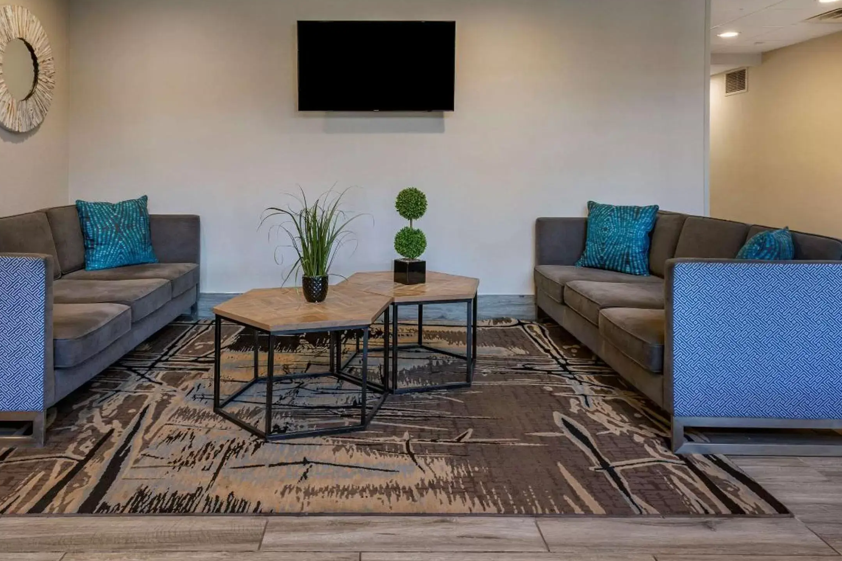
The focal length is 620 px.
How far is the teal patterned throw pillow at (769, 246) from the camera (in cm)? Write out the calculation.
Endpoints: (737, 253), (794, 250)
Physical span ≈ 26.4 cm
Span in pixels = sqrt((794 - 737)^2 + (253 - 250)^2) = 57 px
Depth = focal length * physical span / span in pixels = 620 * 26.4 / 57 = 287.2 cm
